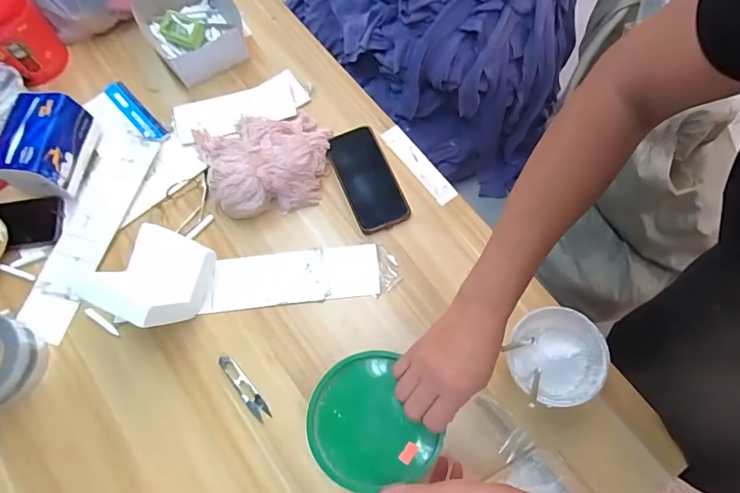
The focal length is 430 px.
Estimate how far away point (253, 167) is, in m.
0.594
